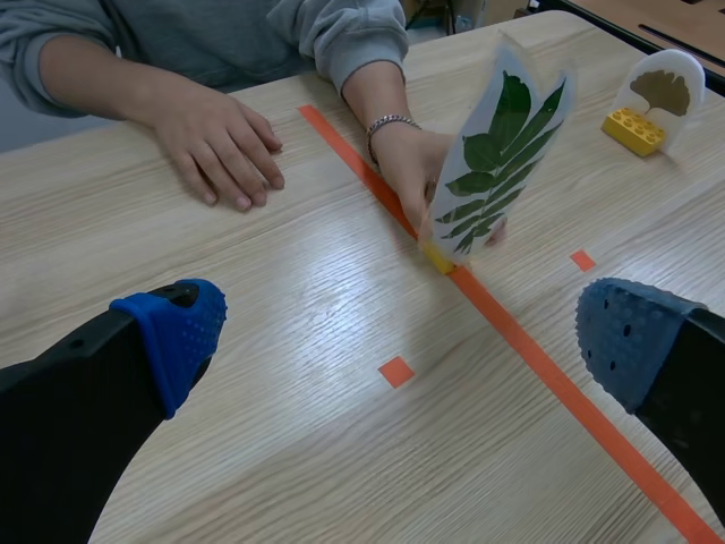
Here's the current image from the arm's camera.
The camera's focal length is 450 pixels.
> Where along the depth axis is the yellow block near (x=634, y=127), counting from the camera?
500 millimetres
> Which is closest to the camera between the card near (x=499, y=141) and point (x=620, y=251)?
the card near (x=499, y=141)
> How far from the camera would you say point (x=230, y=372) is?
318 millimetres
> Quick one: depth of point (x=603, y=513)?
286 millimetres
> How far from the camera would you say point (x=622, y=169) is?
487 millimetres
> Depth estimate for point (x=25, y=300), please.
335 millimetres
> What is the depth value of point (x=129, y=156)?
432 millimetres
